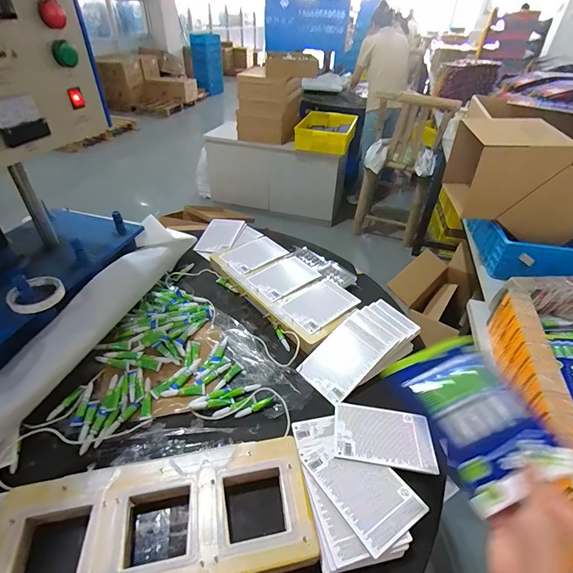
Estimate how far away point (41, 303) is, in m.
0.654
